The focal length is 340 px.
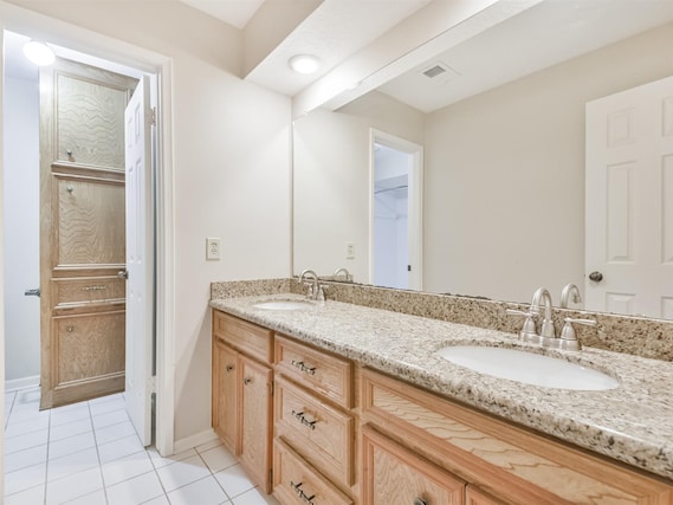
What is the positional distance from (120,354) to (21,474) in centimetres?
98

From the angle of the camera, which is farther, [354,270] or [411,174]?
[354,270]

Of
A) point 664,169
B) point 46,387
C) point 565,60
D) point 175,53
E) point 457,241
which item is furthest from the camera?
point 46,387

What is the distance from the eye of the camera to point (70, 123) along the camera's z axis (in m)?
2.23

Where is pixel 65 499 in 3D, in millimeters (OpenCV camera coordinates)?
(-1141, 1040, 1367)

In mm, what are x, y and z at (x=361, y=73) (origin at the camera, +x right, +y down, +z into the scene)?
(119, -878, 1659)

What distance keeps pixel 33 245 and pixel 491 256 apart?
3093mm

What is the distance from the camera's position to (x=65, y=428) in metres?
1.91

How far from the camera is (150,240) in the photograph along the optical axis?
1.70 metres

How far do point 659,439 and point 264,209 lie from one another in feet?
6.04

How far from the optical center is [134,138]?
191 cm

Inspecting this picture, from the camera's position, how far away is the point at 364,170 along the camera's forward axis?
5.89ft

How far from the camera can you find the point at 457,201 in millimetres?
1369

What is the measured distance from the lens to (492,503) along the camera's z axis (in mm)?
658

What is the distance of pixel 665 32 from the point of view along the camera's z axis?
0.91 meters

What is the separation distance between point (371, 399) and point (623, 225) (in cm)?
85

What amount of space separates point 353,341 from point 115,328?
221 cm

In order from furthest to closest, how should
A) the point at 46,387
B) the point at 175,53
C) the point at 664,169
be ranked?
1. the point at 46,387
2. the point at 175,53
3. the point at 664,169

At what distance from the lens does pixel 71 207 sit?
223 cm

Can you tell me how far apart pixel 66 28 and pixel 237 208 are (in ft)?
3.42

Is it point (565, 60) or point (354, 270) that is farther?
point (354, 270)

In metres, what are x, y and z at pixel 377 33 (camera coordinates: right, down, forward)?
(0.19, -1.00, 1.54)
